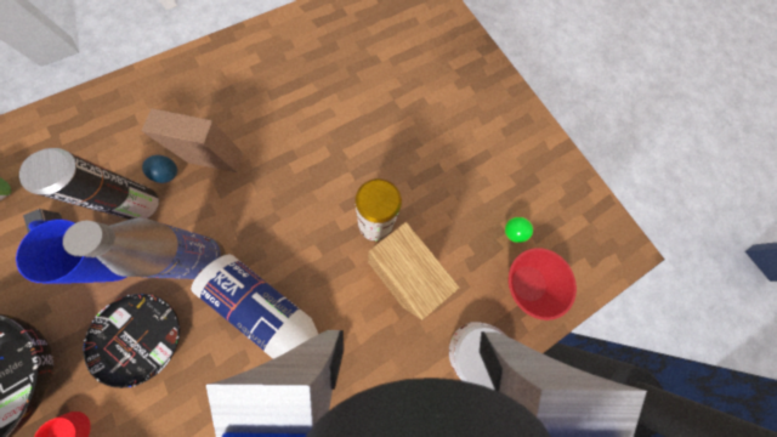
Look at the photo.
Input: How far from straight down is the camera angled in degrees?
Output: 14°
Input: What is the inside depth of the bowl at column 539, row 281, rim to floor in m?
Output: 0.034 metres
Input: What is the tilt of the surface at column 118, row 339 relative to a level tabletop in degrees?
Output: 0°
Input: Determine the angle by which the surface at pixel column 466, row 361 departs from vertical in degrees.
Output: 90°
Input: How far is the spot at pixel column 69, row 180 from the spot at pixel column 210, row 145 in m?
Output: 0.138 metres
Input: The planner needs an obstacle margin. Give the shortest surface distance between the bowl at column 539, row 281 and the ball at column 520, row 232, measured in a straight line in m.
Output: 0.019 metres
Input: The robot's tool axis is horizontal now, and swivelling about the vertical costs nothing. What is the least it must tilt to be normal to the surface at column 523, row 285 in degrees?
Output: 90°
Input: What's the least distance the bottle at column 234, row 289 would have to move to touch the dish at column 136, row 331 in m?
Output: 0.042 metres
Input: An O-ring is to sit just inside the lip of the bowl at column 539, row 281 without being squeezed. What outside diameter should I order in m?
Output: 0.092 metres
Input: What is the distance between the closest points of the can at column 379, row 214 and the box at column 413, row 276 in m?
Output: 0.014 metres
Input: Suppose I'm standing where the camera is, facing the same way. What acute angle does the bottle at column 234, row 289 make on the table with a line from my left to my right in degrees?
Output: 37°
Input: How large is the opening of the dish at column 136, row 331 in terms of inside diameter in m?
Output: 0.112 metres
